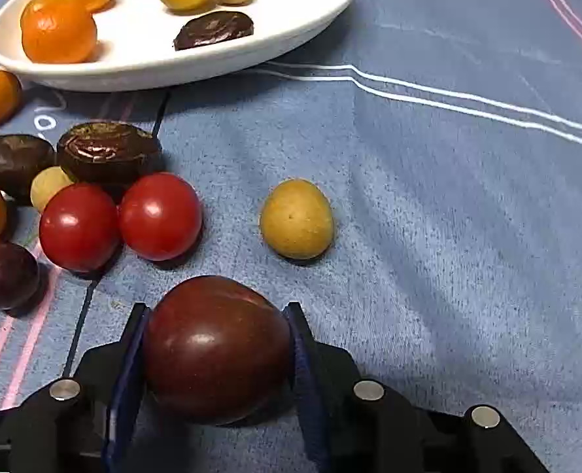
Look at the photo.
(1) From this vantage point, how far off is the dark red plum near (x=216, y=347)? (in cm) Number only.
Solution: 9.1
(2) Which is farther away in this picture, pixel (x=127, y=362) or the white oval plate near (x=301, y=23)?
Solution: white oval plate near (x=301, y=23)
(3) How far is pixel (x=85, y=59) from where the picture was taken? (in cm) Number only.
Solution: 20.2
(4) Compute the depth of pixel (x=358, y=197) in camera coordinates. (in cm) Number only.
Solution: 15.6
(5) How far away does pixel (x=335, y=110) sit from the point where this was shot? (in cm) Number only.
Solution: 18.5
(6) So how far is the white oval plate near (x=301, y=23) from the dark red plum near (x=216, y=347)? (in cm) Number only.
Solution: 14.9
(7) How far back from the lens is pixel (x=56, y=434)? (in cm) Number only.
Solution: 5.8
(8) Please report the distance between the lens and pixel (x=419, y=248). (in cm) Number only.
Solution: 14.5
